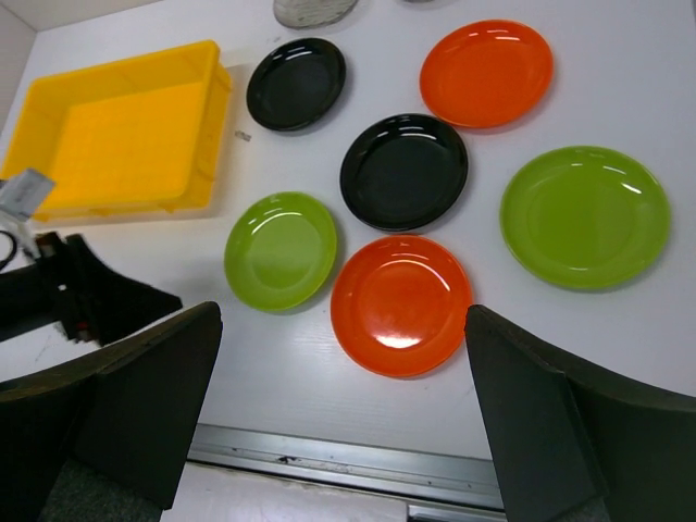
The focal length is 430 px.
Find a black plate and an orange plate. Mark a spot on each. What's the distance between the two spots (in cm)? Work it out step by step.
Black plate: at (405, 169), depth ≈ 50.6 cm
Orange plate: at (402, 298), depth ≈ 46.2 cm
Difference in the image plane ≈ 14.9 cm
Depth difference = 50.6 − 46.2 = 4.4 cm
Total distance = √(difference in the image plane² + depth difference²) = √(14.9² + 4.4²) = 15.5 cm
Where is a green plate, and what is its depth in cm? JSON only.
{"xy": [585, 211], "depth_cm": 42.9}
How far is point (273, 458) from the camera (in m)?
0.458
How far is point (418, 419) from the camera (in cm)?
42.4
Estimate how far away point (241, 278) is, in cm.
52.9
